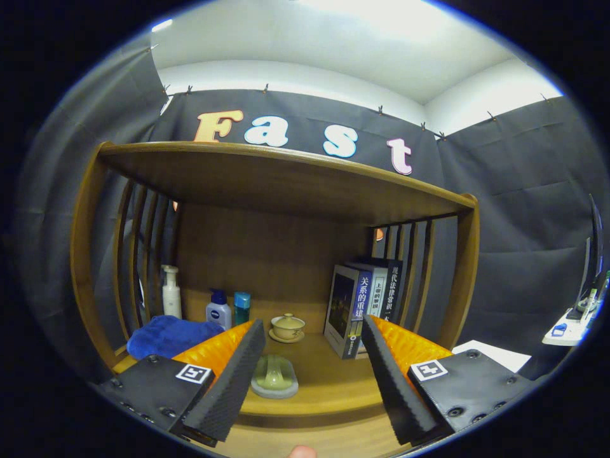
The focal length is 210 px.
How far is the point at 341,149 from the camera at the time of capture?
1.065 m

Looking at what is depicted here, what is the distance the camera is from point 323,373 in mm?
299

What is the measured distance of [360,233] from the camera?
56.6cm

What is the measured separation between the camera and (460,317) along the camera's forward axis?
0.674 ft

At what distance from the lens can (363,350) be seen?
349 millimetres

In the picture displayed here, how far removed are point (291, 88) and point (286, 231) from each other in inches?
55.06

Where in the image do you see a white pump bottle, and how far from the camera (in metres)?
(172,292), 0.398 metres

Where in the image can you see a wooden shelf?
(283, 178)

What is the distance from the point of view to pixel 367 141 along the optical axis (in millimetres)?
1113

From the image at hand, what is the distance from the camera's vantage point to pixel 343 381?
270 millimetres

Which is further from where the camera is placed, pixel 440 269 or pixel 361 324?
pixel 440 269

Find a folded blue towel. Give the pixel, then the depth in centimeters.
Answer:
[172,336], 25.7 centimeters

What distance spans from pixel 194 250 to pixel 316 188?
1.320ft

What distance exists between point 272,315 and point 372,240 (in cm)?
36.8

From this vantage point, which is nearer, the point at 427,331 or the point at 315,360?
the point at 315,360

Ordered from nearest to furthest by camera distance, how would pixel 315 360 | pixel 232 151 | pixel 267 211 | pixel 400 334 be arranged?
pixel 400 334 → pixel 232 151 → pixel 315 360 → pixel 267 211

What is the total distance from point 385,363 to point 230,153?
24.4 cm

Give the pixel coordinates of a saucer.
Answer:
[288, 338]

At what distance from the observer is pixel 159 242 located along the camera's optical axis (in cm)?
40.2

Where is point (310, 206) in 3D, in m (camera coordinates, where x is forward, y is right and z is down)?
(0.419, 0.011, -0.053)

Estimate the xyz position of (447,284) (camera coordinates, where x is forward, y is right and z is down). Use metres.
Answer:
(0.923, 0.810, 0.362)
